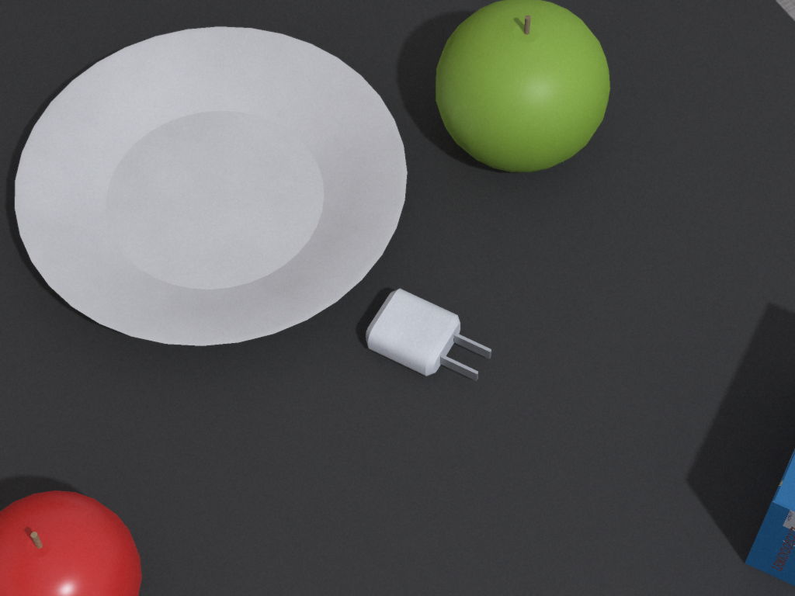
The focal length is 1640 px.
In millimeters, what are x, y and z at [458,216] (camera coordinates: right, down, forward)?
(29, -39, 777)

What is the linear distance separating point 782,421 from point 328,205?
0.230 m

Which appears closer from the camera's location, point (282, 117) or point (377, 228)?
point (377, 228)

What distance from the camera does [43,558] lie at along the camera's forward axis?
621 mm

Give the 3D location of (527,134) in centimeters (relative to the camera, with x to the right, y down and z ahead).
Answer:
(5.9, -7.4, 73.9)

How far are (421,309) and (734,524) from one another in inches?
6.46

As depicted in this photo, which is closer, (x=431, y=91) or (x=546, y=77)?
(x=546, y=77)

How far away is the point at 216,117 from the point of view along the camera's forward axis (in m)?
0.805

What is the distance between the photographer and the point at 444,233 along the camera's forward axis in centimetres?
77.2

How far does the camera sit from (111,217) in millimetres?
774

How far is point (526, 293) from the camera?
75.4 cm

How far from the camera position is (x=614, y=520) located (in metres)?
0.695

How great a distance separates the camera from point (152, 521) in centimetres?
69.7

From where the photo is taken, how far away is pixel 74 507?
63.8cm

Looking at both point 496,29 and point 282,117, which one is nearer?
point 496,29

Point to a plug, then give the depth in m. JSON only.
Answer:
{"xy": [419, 334], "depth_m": 0.724}

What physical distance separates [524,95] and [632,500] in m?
0.185

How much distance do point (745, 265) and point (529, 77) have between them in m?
0.135
